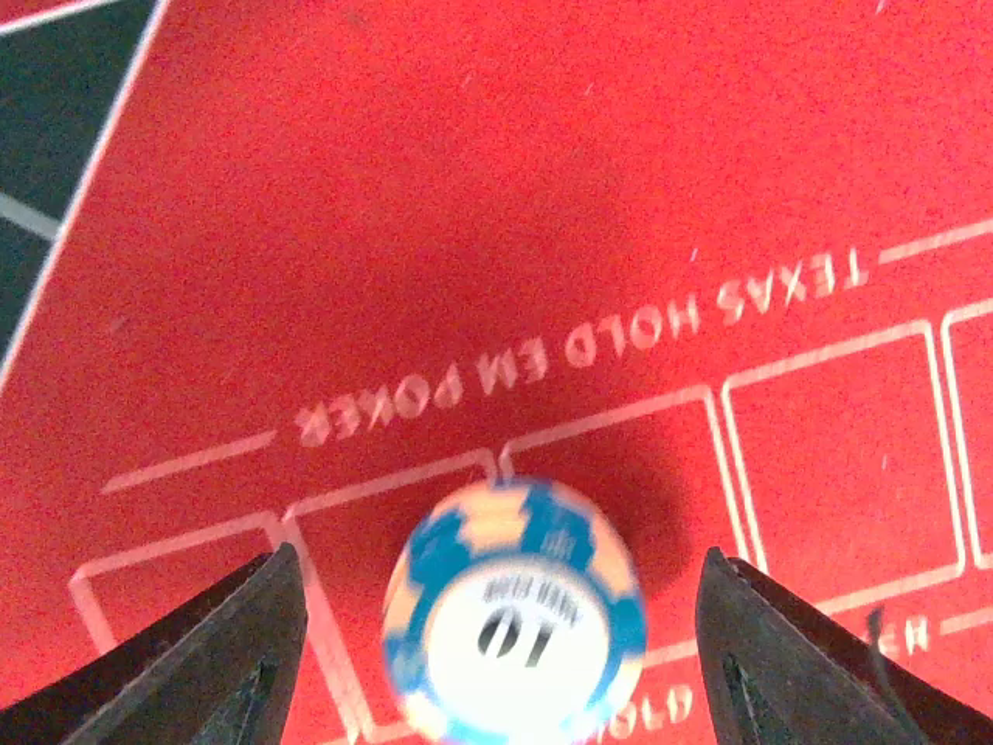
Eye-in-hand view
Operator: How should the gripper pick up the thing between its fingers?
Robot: Close both fingers gently on opposite edges of it, then lift it straight up.
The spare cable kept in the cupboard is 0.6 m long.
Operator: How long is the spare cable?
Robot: 0.6 m
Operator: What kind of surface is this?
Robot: It is a red playing mat with white printed lettering and outlines for Texas hold 'em poker.
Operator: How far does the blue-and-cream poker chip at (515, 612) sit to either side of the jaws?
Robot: right 0.2 centimeters
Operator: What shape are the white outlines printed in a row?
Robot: Rectangles, like playing cards
